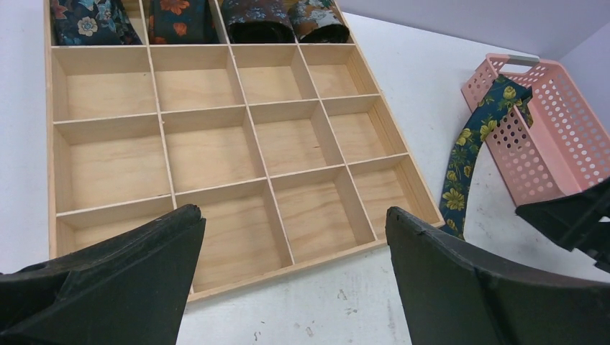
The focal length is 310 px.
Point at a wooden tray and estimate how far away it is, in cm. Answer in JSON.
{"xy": [247, 129], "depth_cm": 42.7}
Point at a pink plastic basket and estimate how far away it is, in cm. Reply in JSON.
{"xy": [570, 165], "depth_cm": 62.2}
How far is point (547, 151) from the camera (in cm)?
63.0
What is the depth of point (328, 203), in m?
0.437
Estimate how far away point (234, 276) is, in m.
0.361
